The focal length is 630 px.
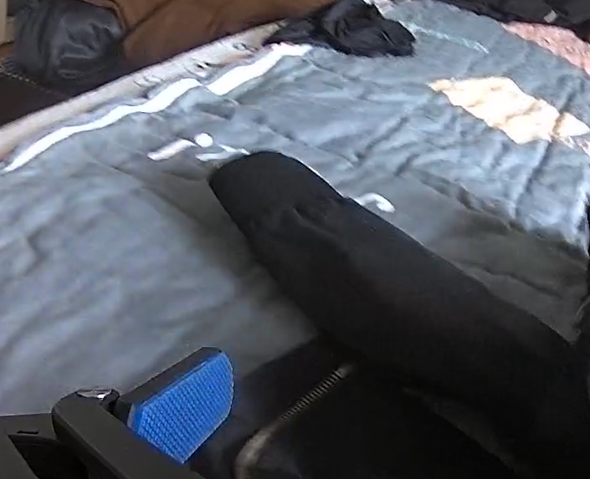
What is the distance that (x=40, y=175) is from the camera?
0.46 m

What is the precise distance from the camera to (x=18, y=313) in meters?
0.34

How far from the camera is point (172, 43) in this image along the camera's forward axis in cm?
92.0

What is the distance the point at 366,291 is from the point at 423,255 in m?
0.04

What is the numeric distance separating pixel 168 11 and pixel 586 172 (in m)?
0.68

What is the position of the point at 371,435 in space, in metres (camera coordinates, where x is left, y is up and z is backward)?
(-0.036, -0.101, -0.309)

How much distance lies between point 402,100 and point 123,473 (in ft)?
2.21

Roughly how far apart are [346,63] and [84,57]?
44.4 cm

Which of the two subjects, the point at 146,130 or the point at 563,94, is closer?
the point at 146,130

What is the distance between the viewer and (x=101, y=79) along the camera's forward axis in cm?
96.4

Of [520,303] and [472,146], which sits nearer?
[520,303]

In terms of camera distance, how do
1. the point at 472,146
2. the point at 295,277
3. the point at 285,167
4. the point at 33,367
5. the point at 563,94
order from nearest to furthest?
the point at 33,367 < the point at 295,277 < the point at 285,167 < the point at 472,146 < the point at 563,94

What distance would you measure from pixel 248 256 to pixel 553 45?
3.106ft

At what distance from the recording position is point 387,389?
337 millimetres

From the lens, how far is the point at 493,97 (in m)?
0.78

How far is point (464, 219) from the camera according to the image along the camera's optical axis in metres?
0.50

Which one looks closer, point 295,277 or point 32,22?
point 295,277

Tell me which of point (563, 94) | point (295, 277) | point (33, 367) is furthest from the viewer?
point (563, 94)

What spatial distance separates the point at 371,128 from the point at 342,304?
0.31 meters

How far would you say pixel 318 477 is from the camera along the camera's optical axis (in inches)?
11.21

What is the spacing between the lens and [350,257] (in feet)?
1.17

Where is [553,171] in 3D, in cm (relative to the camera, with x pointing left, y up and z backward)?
(-26.7, 7.0, -61.2)

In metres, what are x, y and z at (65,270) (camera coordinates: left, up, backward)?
(0.146, -0.020, -0.378)
